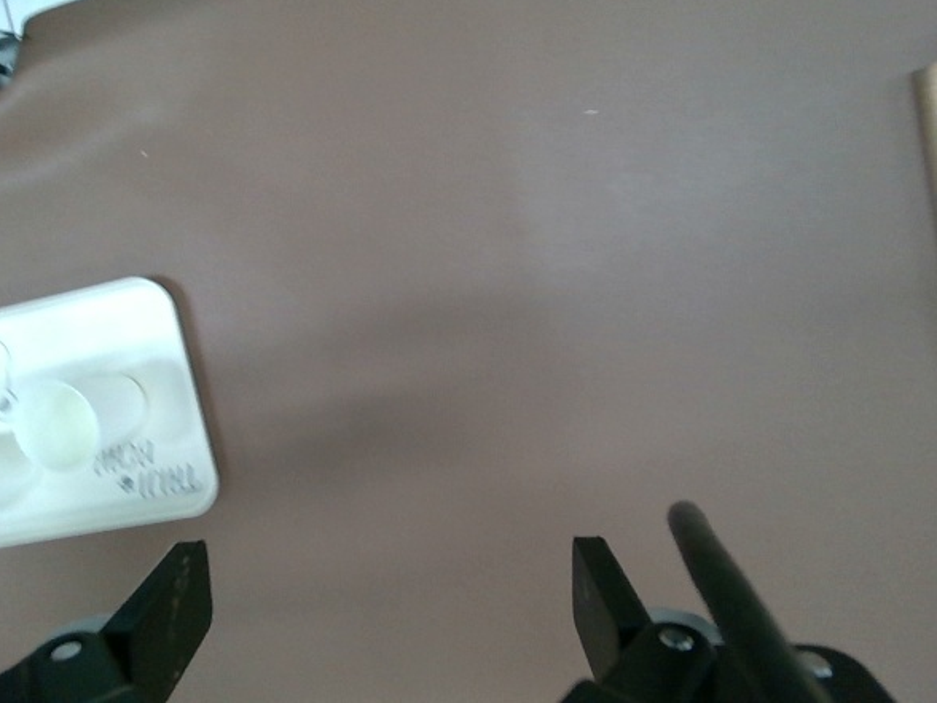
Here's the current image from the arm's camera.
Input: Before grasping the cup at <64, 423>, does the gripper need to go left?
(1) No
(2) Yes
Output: (2) Yes
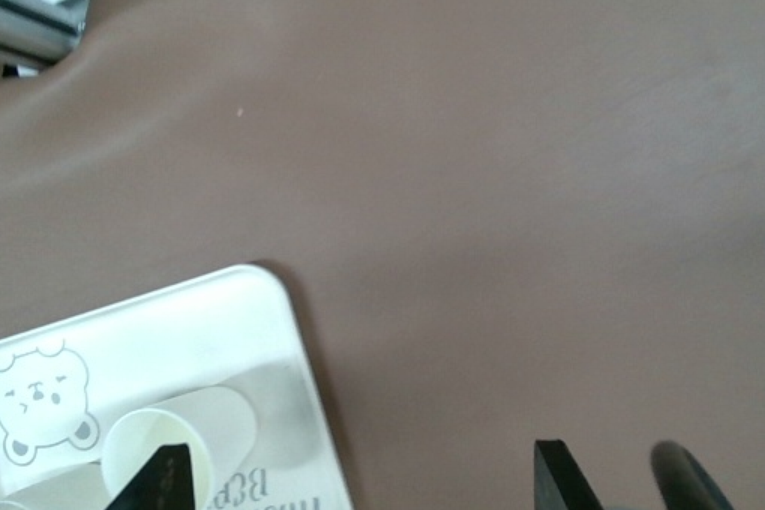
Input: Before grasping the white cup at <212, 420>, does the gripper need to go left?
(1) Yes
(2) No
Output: (1) Yes
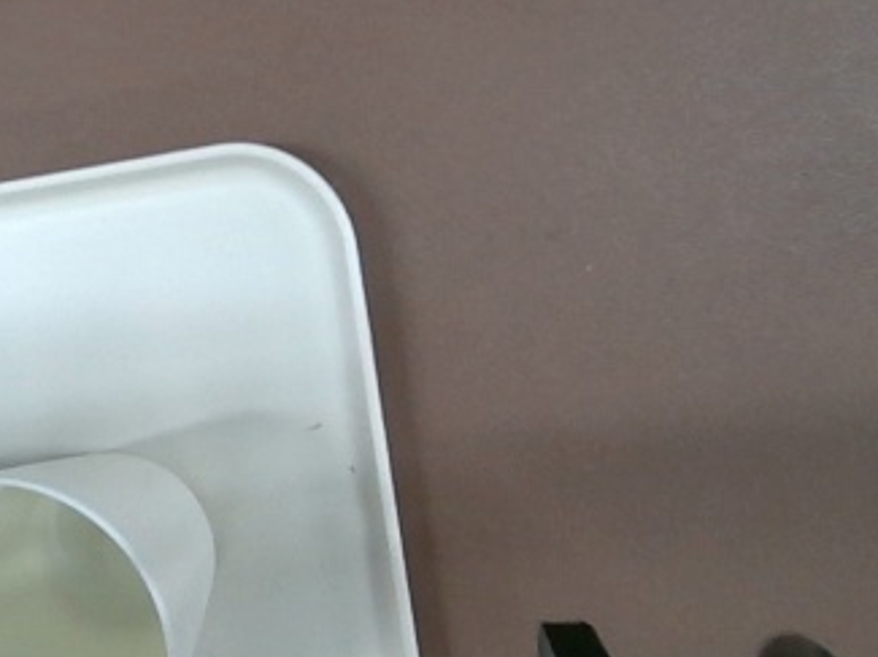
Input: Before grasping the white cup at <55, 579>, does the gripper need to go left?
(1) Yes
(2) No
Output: (1) Yes
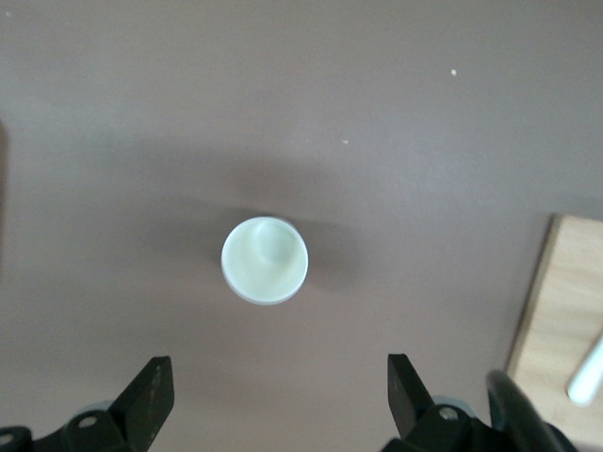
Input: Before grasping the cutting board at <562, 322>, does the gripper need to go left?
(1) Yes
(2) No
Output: (2) No
